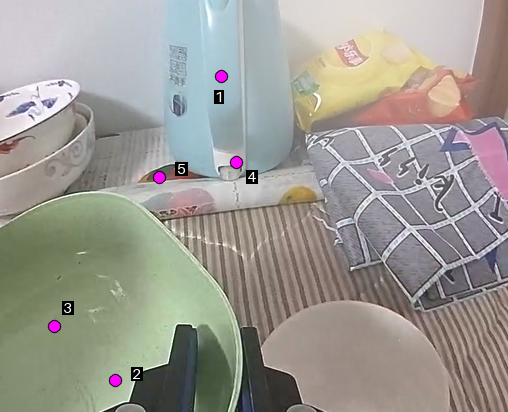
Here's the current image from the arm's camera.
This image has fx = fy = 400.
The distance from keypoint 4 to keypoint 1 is 11.6 centimetres.
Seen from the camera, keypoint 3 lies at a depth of 14.8 centimetres.
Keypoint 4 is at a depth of 40.1 centimetres.
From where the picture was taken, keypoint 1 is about 30.0 centimetres away.
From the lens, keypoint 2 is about 13.3 centimetres away.
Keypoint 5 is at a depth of 44.4 centimetres.
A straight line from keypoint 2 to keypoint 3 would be 3.9 centimetres long.
